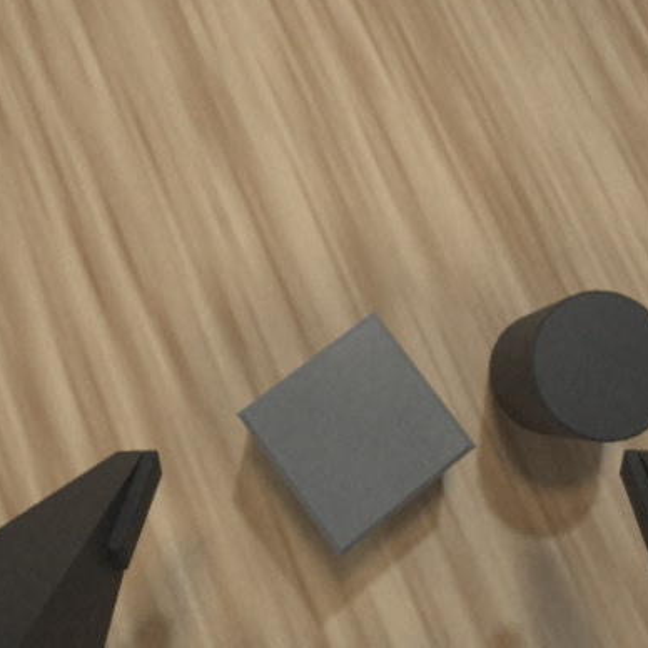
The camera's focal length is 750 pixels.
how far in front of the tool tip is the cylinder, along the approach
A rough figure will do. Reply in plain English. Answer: The remaining forward travel before the fingers are even with the cylinder is 31mm.
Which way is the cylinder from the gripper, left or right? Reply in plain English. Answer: To center on the cylinder, the arm must translate right.
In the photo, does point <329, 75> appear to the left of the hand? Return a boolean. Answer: true
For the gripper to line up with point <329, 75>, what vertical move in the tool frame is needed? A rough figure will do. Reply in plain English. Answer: In the tool frame, the up-or-down offset from the tool line to point <329, 75> is 30mm up.
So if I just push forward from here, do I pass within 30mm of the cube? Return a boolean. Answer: true
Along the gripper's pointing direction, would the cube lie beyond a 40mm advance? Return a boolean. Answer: false
